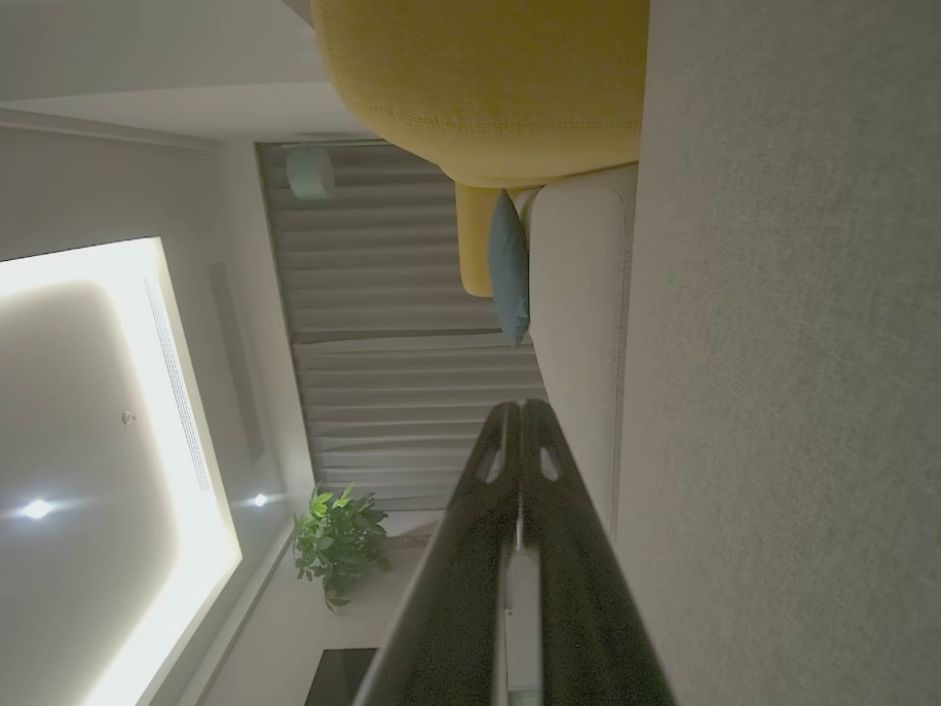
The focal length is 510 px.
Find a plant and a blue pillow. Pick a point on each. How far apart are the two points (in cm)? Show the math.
Plant: pixel (339, 534), depth ≈ 352.8 cm
Blue pillow: pixel (509, 247), depth ≈ 178.2 cm
Offset across the image ≈ 197.6 cm
Depth offset = 352.8 - 178.2 = 174.6 cm
Total distance = √(offset across the image² + depth offset²) = √(197.6² + 174.6²) = 263.7 cm
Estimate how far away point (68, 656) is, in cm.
228.1
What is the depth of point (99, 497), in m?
2.523
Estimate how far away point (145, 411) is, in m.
2.868
